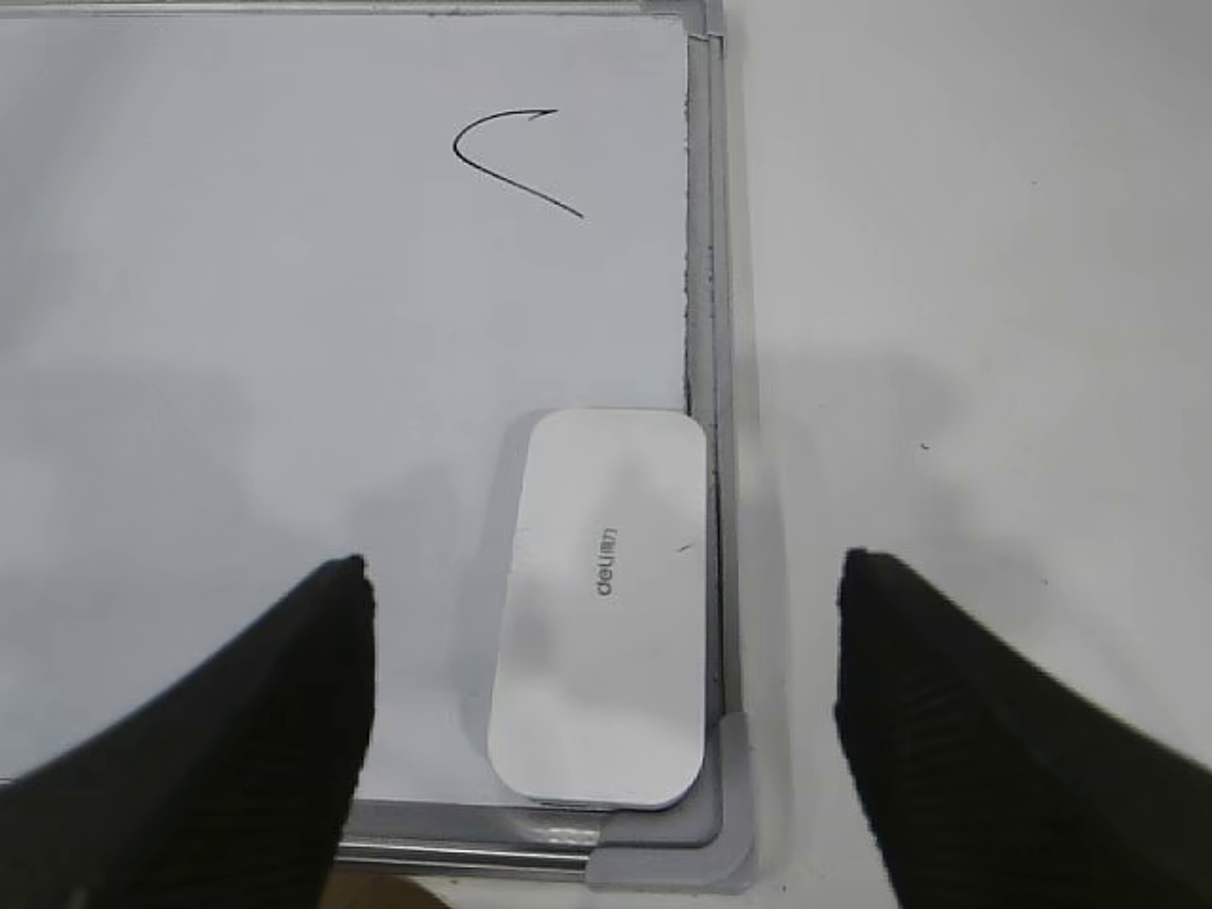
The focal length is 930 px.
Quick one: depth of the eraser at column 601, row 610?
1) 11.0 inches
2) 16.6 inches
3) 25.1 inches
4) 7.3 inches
1
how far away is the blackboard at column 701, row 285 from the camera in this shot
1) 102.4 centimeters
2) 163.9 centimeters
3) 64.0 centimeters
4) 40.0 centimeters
4
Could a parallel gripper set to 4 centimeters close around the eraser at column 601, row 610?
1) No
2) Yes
1
